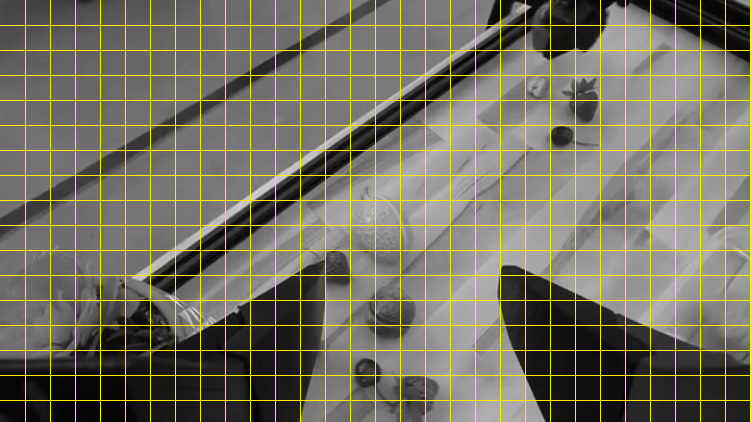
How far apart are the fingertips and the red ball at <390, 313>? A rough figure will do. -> About 22 centimeters from the red ball at <390, 313>.
